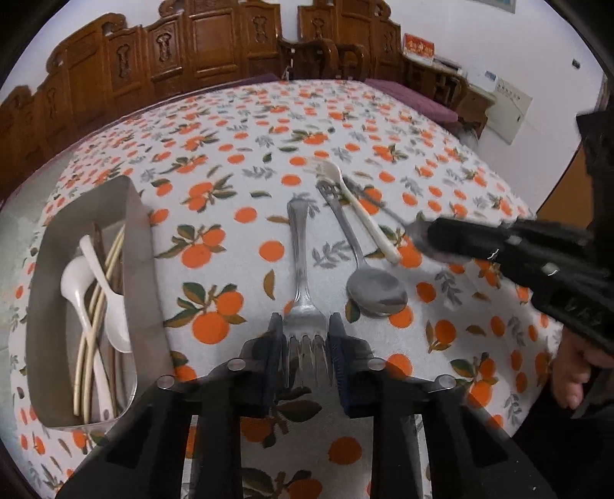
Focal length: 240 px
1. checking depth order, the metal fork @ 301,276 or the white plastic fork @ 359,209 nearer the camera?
metal fork
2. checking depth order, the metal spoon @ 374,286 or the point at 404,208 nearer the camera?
metal spoon @ 374,286
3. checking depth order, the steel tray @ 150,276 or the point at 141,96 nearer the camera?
steel tray @ 150,276
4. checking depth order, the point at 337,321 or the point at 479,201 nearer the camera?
point at 337,321
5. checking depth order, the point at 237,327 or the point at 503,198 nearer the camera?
point at 237,327
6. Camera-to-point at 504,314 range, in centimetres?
16.7
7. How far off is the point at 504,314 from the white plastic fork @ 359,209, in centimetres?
18.2
